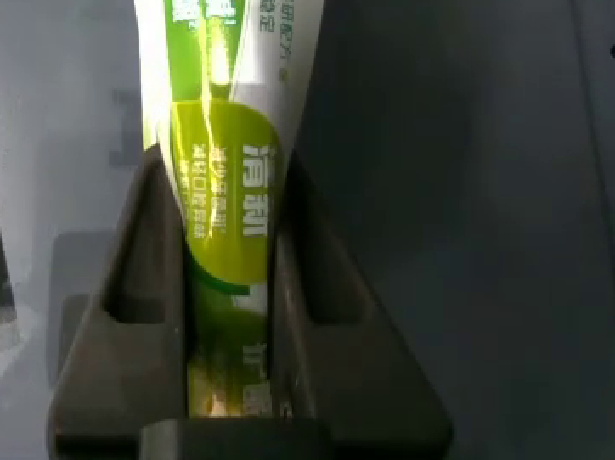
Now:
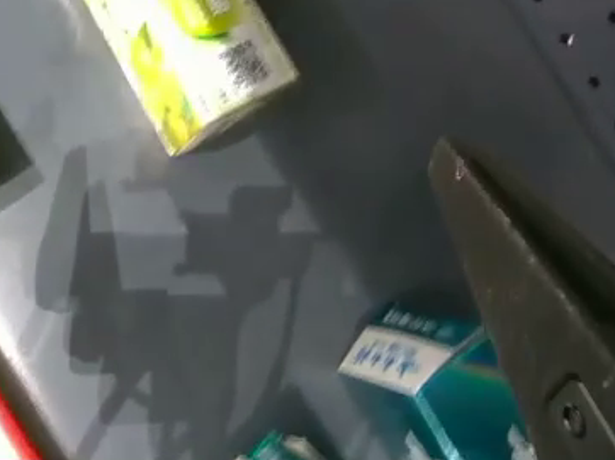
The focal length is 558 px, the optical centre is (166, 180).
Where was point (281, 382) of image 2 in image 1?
out of view
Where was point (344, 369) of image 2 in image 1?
out of view
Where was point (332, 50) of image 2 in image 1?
[404, 271]
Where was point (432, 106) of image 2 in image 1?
[486, 365]
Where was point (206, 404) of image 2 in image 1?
out of view
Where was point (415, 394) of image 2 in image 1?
out of view
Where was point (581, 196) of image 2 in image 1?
out of view
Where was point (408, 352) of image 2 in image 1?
out of view
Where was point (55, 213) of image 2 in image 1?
[18, 386]
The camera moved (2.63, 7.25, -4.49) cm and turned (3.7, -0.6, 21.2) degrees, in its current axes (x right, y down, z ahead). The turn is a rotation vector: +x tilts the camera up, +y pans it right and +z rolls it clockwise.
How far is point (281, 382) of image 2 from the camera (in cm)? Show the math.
In image 1: out of view, so can't triangulate
Depth by eye: about 22.1 cm
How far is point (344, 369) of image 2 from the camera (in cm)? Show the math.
In image 1: out of view, so can't triangulate
Depth by eye: about 22.3 cm
